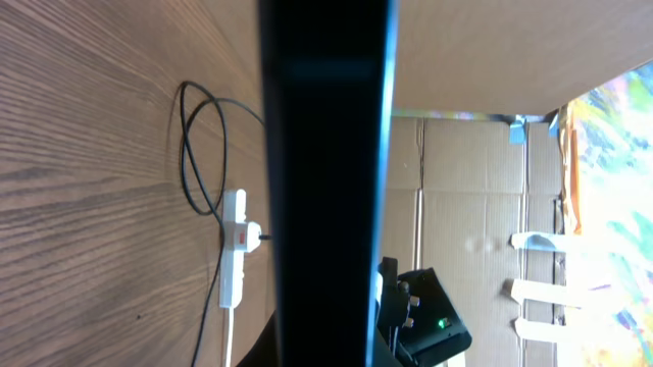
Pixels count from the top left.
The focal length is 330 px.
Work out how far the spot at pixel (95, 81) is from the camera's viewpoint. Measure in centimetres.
I'd say 26.5 centimetres.
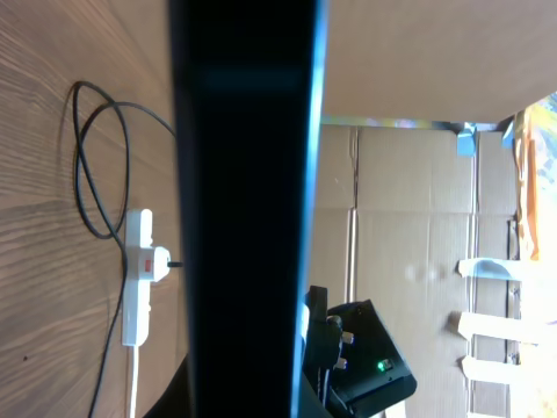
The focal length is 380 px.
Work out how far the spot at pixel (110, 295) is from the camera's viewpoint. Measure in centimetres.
I'd say 49.4 centimetres.
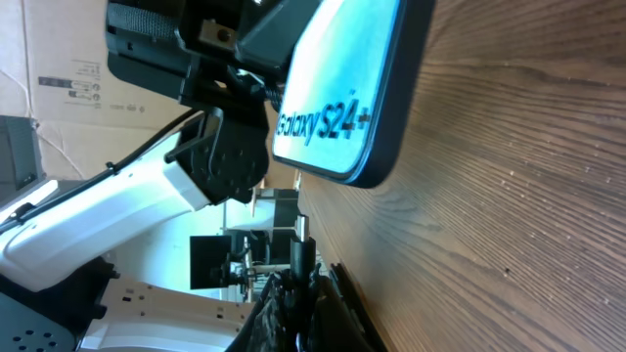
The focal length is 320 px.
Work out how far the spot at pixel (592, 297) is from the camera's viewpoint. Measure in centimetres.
I'd say 18.9 centimetres.
